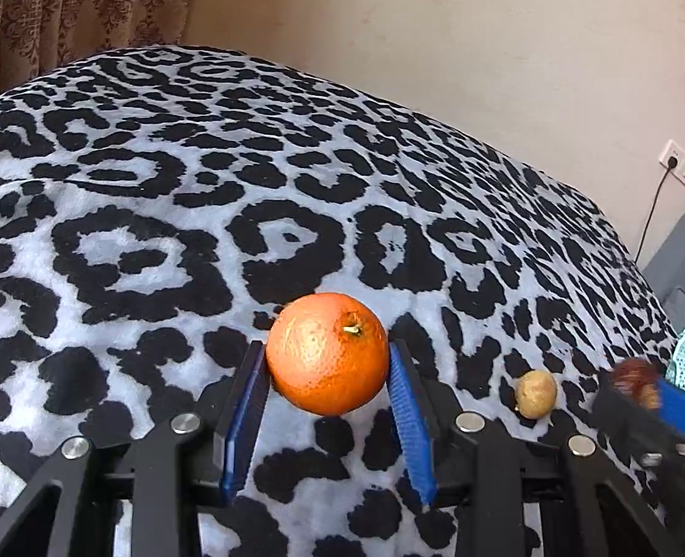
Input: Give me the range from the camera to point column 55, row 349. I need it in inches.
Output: roughly 4.9 in
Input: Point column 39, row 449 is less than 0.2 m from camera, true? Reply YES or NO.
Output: YES
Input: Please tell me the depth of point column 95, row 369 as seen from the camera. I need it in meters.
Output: roughly 0.129 m
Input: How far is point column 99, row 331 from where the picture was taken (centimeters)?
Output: roughly 14.0 cm
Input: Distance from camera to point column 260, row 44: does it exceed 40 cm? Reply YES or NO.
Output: YES
